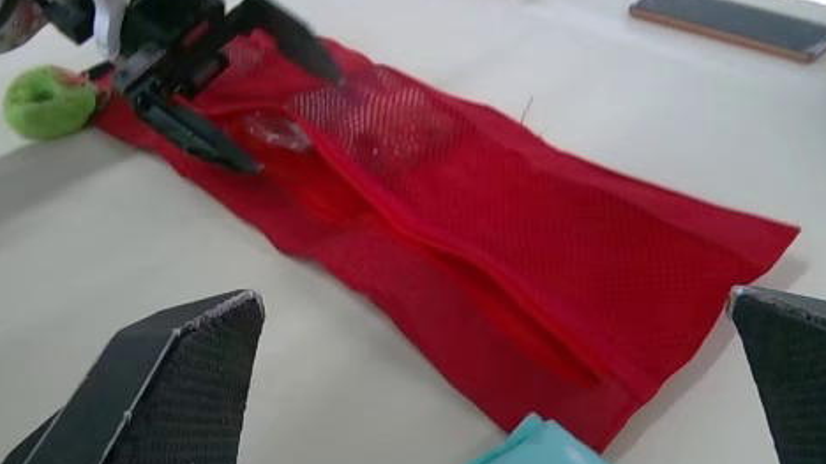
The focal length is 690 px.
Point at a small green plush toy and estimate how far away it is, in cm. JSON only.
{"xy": [50, 99], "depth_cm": 43.0}
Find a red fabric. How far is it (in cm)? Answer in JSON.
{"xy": [555, 283], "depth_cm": 30.9}
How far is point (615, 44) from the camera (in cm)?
53.9
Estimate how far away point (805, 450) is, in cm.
8.3
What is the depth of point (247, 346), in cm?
9.5
